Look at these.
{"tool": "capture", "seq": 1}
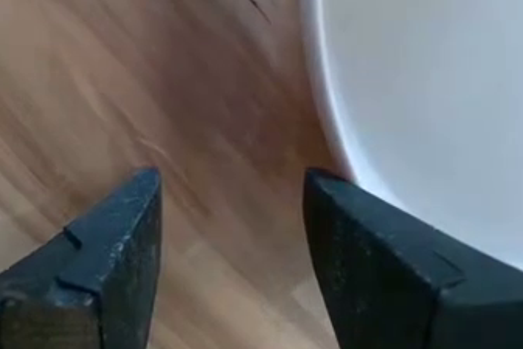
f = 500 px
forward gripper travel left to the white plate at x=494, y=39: 2.2 cm
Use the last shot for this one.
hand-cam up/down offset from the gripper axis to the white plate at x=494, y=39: 2.8 cm up
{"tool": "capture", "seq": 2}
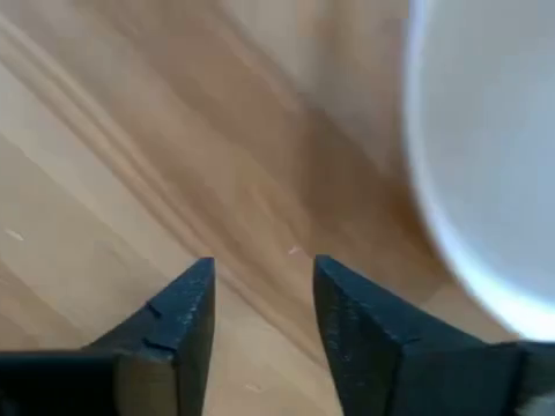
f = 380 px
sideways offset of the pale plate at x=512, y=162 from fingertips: 8.5 cm to the right
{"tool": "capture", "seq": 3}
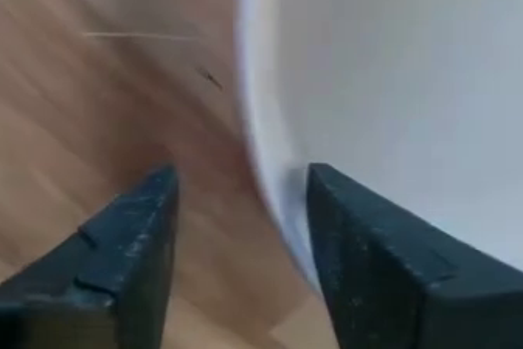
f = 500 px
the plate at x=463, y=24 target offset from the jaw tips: 4.6 cm to the right, 3.4 cm up and 0.8 cm forward
